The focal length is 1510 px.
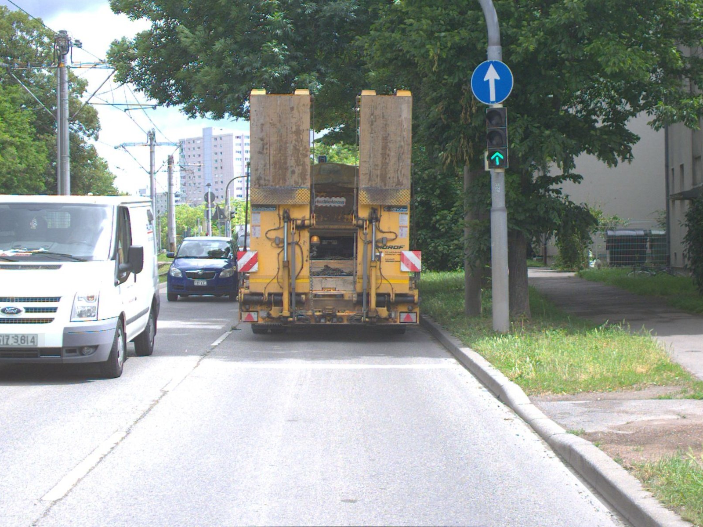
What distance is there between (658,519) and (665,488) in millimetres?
932

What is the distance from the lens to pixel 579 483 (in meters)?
9.39

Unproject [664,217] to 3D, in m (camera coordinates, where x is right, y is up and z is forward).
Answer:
(11.96, 1.74, 57.48)

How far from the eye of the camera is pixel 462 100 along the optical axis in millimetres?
21612

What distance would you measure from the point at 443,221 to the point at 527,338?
104 feet

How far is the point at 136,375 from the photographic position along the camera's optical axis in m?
16.2

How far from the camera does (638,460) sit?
9563 millimetres

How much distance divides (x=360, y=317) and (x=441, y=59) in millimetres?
3796

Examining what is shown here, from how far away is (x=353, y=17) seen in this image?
27630 mm

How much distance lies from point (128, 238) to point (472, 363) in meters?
4.32

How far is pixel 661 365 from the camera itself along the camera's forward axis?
1593 centimetres

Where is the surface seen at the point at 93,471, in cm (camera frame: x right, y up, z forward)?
(-166, -133, 968)

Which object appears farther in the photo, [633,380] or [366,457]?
[633,380]

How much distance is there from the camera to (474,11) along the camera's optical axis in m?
21.7

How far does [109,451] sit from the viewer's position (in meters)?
10.6

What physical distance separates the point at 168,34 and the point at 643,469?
2150cm

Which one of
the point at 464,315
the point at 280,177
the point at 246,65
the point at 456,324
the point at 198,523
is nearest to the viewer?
the point at 198,523

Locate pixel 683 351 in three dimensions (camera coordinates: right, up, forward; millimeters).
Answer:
(4104, -1086, 18631)

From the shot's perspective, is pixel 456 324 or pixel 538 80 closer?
pixel 538 80

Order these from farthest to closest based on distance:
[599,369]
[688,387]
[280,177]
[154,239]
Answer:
[280,177]
[154,239]
[599,369]
[688,387]

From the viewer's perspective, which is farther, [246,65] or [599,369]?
[246,65]

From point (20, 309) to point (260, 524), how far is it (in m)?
7.91

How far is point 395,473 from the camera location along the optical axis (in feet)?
32.1
